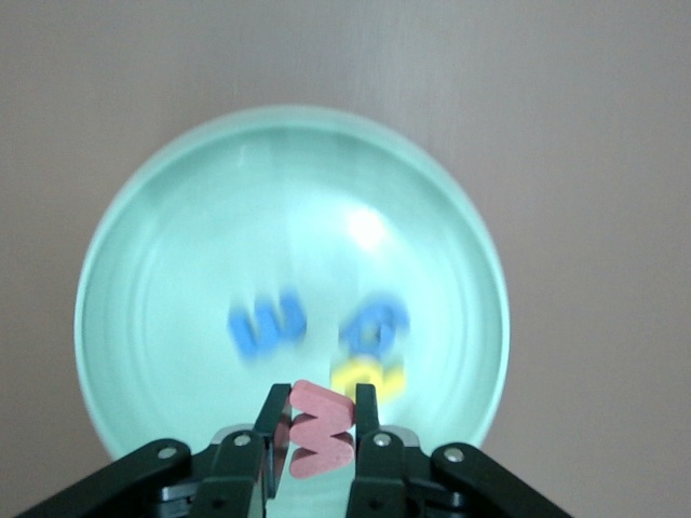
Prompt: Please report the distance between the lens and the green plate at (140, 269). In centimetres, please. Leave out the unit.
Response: 20.6

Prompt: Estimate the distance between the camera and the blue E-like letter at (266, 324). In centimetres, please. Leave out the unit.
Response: 20.7

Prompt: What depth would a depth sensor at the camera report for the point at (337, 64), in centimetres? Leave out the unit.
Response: 21.5

